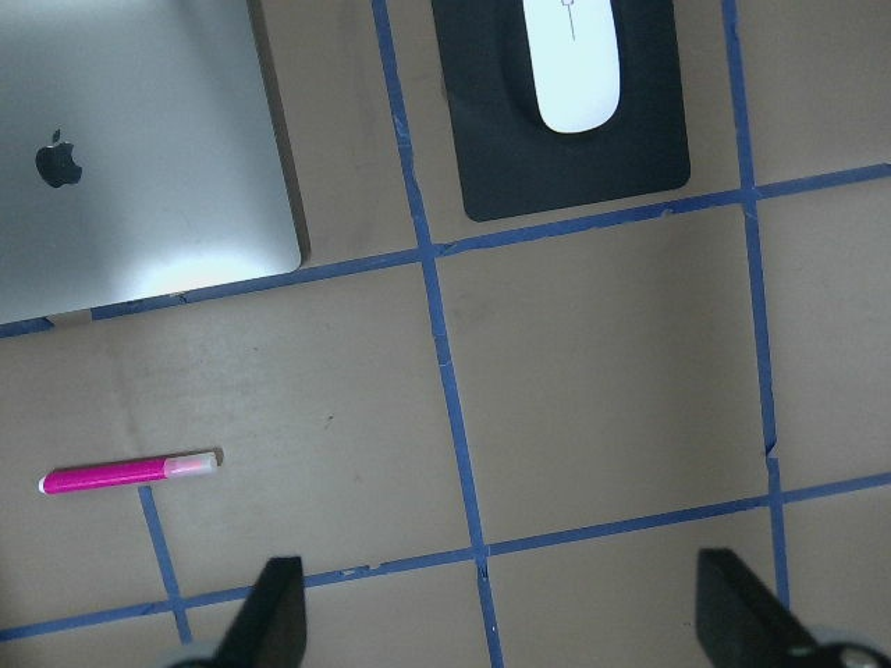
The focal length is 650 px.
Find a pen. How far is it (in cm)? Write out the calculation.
Pixel: (128, 473)
Endpoints: (37, 484), (216, 461)
Size in pixels = √((216 - 37)² + (484 - 461)²) = 180 px
Physical size ≈ 13.7 cm
Depth = focal length × physical size / size in pixels = 650 × 13.7 / 180 = 49.5 cm
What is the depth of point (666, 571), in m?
0.523
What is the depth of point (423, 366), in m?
0.490
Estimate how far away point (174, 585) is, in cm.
51.7
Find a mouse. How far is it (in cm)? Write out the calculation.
Pixel: (572, 68)
Endpoints: (533, 69), (618, 57)
Size in pixels = √((618 - 533)² + (69 - 57)²) = 86 px
Physical size ≈ 5.9 cm
Depth = focal length × physical size / size in pixels = 650 × 5.9 / 86 = 44.6 cm
